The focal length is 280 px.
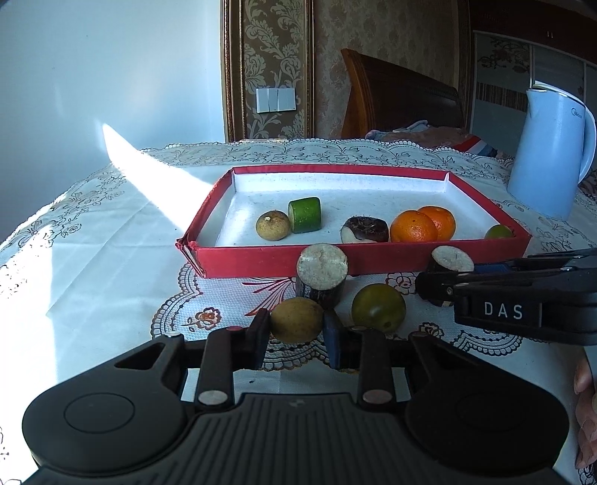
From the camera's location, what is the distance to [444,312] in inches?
7.09

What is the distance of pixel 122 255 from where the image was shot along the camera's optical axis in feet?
0.766

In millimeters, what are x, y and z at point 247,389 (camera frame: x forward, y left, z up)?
(134, 27, -79)

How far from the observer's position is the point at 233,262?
0.196 meters

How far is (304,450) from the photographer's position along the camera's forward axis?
0.043 metres

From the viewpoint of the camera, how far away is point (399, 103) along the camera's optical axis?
1.351 m

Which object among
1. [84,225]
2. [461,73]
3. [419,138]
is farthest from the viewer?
[461,73]

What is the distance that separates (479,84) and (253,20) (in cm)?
329.6

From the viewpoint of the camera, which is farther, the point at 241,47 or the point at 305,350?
the point at 241,47

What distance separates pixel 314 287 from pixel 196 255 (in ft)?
0.284

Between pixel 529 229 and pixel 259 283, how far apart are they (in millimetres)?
362

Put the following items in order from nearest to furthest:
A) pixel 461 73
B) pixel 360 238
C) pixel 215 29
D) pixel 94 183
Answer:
pixel 360 238 → pixel 94 183 → pixel 215 29 → pixel 461 73

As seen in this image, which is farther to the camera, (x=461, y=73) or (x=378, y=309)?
(x=461, y=73)

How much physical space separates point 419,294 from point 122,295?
0.225 m

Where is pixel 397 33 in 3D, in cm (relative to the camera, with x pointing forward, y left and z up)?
(128.8, -60.9, 129.3)

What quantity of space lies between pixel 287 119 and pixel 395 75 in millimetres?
824

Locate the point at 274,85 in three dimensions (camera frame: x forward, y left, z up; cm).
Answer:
(88.5, 8.4, 56.0)

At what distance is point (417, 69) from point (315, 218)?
1.971 metres

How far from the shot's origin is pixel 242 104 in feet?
2.741

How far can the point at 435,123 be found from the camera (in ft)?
5.685

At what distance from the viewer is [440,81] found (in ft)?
6.178

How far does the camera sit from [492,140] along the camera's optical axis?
272.1 centimetres

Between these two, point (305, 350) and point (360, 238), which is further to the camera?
point (360, 238)
